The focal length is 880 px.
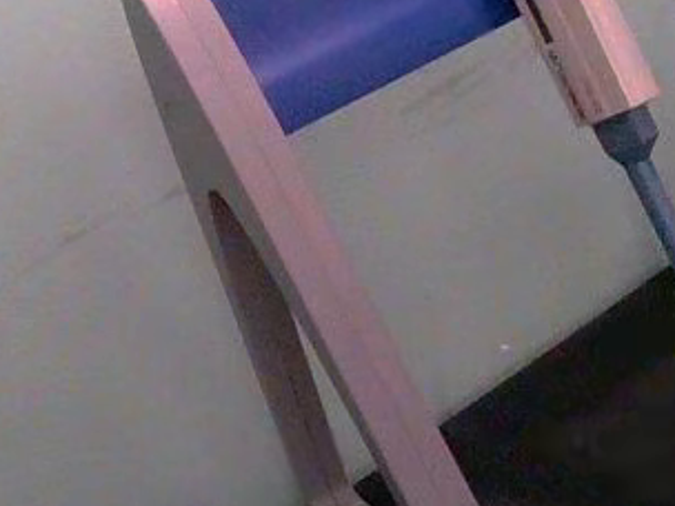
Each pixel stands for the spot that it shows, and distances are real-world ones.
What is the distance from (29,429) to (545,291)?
26.7cm

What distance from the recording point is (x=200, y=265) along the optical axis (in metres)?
0.401

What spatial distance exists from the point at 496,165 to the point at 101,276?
0.665 ft

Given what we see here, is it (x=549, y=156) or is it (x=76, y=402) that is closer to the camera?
(x=76, y=402)

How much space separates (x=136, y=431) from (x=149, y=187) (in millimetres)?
117

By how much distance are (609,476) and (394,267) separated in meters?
0.160

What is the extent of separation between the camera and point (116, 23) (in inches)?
13.73

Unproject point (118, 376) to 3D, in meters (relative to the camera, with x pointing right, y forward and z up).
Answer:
(-0.100, 0.400, -0.056)

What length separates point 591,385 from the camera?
13.39 inches

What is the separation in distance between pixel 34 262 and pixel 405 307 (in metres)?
0.181

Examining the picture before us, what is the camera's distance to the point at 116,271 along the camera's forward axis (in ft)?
1.261

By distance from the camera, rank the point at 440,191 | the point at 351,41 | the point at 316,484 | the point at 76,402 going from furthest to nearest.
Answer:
1. the point at 440,191
2. the point at 76,402
3. the point at 316,484
4. the point at 351,41

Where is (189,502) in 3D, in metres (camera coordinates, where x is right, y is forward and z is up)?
(-0.072, 0.433, -0.121)

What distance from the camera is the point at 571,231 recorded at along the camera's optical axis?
18.70 inches

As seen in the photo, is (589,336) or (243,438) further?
(243,438)

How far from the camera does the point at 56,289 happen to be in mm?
375

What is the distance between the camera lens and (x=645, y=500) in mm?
291

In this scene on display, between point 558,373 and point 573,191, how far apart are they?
0.480 feet

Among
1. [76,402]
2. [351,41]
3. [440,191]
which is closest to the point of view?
[351,41]

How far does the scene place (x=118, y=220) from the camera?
37.8cm

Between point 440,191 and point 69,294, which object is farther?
point 440,191

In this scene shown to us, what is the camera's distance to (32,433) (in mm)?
392

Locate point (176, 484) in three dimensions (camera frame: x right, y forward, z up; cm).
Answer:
(-7.8, 42.8, -11.1)
